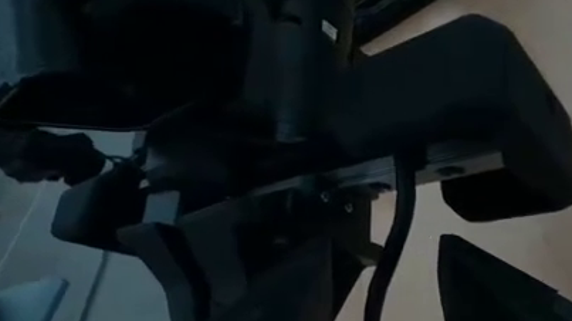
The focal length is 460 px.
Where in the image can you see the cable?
(389,271)

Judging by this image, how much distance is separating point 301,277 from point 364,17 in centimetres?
47.8

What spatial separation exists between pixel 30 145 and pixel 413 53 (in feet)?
2.262

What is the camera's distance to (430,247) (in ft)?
1.020

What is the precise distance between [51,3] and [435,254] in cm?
26.8

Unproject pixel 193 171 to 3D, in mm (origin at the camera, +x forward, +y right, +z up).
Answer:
(150, -28, -3)

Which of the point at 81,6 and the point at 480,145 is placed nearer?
the point at 480,145

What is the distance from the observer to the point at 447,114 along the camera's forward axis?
82mm

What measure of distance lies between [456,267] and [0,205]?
17.412 ft

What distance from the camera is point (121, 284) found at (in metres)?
2.256

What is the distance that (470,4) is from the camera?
43.7 cm

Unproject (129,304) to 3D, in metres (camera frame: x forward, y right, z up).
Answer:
(2.102, -0.680, -0.637)

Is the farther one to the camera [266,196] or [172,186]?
[172,186]

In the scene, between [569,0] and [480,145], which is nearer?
[480,145]

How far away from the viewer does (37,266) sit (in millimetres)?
3195

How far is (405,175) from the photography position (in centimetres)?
10.5

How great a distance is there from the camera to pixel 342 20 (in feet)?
0.555

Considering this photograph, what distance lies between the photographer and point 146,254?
0.149 meters
